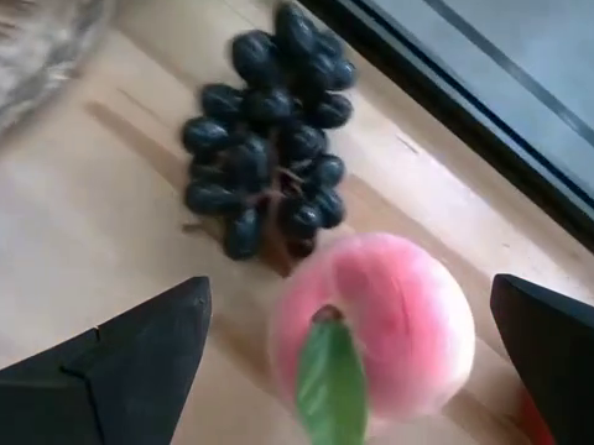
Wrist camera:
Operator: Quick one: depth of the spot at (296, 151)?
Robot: 17.4 cm
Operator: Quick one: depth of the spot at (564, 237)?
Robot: 24.2 cm
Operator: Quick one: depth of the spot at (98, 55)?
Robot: 20.5 cm
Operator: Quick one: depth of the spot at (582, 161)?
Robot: 26.4 cm
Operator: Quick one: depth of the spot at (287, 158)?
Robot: 17.7 cm
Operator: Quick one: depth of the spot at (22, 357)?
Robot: 16.0 cm
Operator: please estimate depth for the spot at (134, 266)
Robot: 17.9 cm
